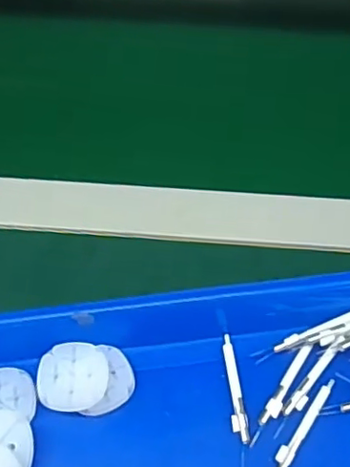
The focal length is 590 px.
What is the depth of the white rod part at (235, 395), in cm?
31.1
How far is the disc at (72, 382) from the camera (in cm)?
30.1
